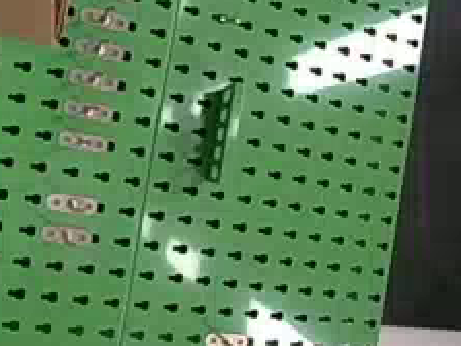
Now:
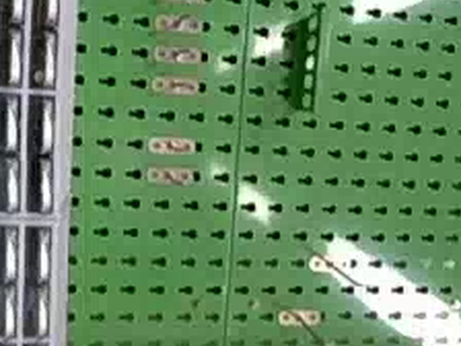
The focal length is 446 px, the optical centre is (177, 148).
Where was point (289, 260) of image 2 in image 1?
[184, 334]
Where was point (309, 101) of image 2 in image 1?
[217, 172]
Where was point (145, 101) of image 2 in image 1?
[48, 155]
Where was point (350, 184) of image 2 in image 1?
[253, 259]
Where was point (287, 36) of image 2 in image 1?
[202, 104]
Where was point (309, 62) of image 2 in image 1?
[220, 133]
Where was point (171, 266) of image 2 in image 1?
[57, 334]
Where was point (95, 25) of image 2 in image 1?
[5, 71]
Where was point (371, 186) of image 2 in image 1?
[273, 263]
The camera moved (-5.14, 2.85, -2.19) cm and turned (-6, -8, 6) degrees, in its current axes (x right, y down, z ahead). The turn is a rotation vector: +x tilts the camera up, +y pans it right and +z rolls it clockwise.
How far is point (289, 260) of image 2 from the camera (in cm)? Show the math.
Match in image 1: (184, 334)
Lens distortion: small
Without the rotation = (184, 334) rotated by (6, 8, -6) degrees = (262, 279)
Parallax in x = 262 − 289 = -27 px
Pixels from centre = 262 − 177 = 85 px
Depth = (focal length × move right − pixels from centre × move ahead) / parallax = (446 × (-5.14) − 85 × (-2.19)) / (-27) = (-2292.44 − (-186.15)) / (-27) = -2106.29 / (-27) = 78.0 cm
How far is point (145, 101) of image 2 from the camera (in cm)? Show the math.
Match in image 1: (48, 155)
Lens distortion: small
Without the rotation = (48, 155) rotated by (6, 8, -6) degrees = (112, 119)
Parallax in x = 112 − 145 = -33 px
Pixels from centre = 112 − 177 = -65 px
Depth = (focal length × move right − pixels from centre × move ahead) / parallax = (446 × (-5.14) − (-65) × (-2.19)) / (-33) = (-2292.44 − 142.35) / (-33) = -2434.79 / (-33) = 73.8 cm
